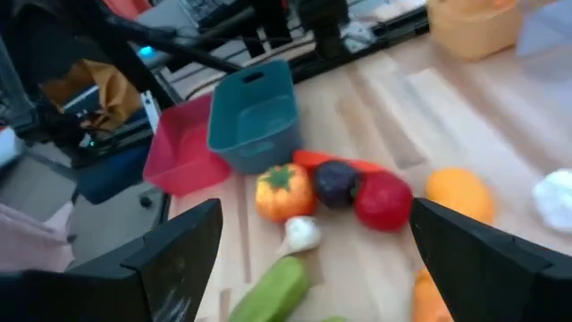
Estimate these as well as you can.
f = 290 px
Does the green cucumber seen at (x=269, y=303) lie left or right of the jaws? Answer: left
Is the red tomato seen at (x=384, y=197) further left than the gripper is? Write 1 for yes and 0 for no. Answer: 0
Up or down in the image to point at the garlic seen at (x=302, y=237)? Answer: down
